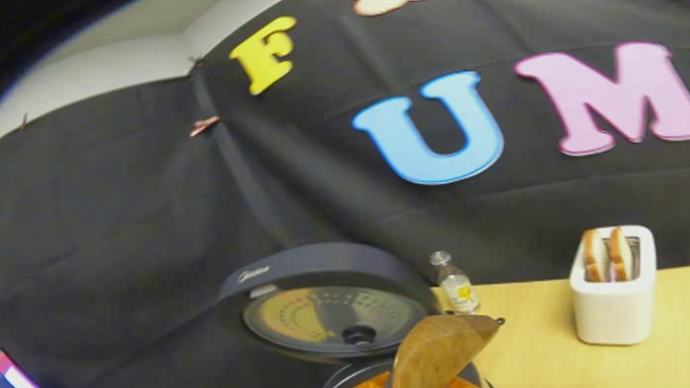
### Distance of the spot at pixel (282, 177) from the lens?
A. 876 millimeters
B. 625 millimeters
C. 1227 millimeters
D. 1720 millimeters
A.

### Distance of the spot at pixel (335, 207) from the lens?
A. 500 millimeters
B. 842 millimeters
B.

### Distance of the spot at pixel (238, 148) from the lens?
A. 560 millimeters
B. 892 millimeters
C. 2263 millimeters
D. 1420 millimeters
B.

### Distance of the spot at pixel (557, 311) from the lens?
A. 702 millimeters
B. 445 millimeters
B.

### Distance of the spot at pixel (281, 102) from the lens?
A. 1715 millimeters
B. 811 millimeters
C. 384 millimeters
B.

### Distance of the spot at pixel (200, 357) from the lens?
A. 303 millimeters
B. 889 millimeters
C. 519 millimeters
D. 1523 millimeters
B.

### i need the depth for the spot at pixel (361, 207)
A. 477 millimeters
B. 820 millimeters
B.

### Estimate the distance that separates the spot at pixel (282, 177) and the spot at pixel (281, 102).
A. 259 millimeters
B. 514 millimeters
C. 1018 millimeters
A.

